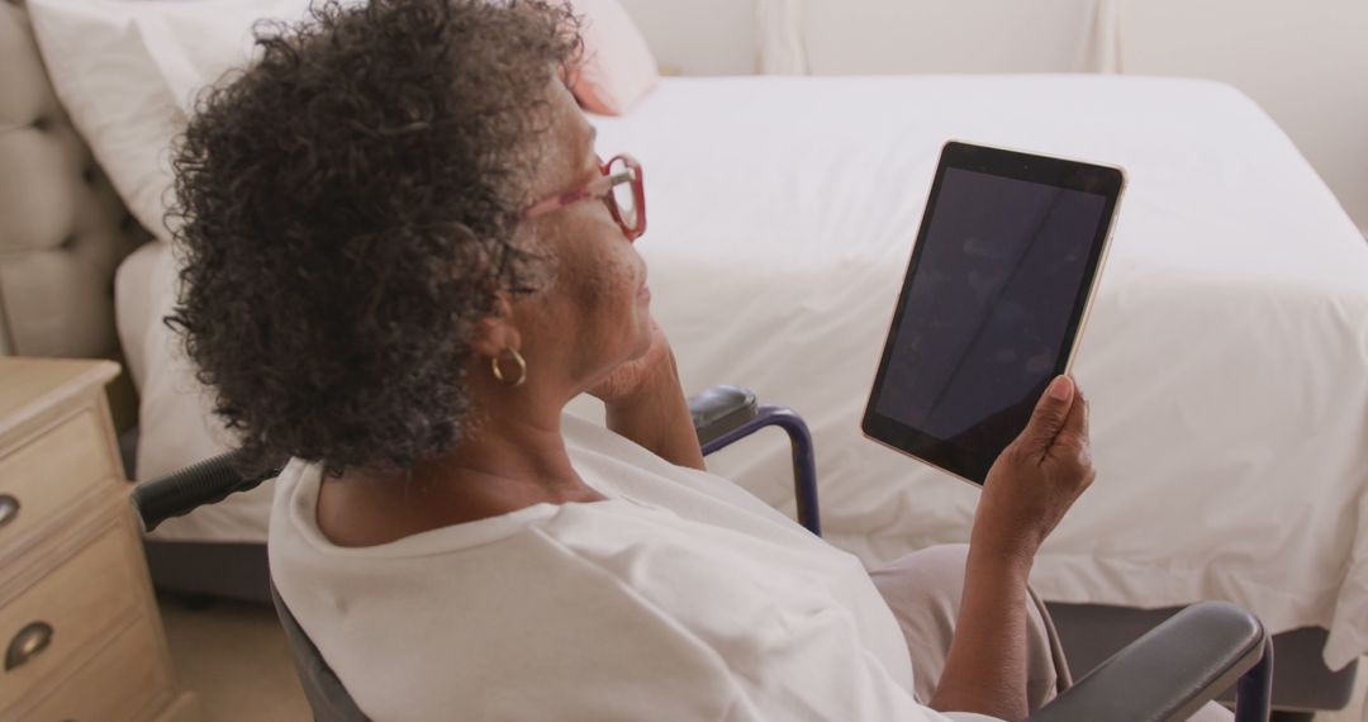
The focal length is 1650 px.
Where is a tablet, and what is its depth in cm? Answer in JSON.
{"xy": [991, 302], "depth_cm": 132.6}
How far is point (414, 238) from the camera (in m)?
0.98
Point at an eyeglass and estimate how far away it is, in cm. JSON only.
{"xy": [612, 194], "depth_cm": 112.8}
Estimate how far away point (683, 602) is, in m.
1.00
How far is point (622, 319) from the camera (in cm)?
111.1
